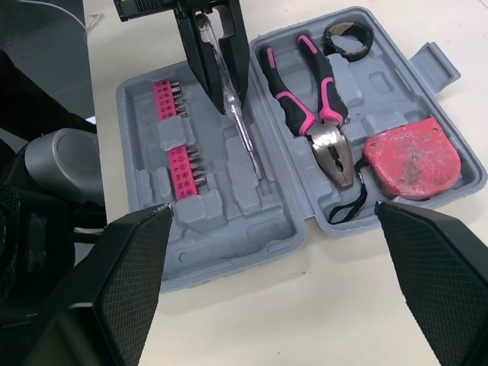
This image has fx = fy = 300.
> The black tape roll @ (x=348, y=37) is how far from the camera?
About 28.2 centimetres
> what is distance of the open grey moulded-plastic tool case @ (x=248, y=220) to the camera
About 21.9 centimetres
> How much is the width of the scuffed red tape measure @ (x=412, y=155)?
About 5.7 centimetres
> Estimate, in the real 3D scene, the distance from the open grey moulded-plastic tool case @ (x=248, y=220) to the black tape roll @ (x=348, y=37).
About 20.0 centimetres
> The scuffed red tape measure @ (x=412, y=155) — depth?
About 21.2 centimetres
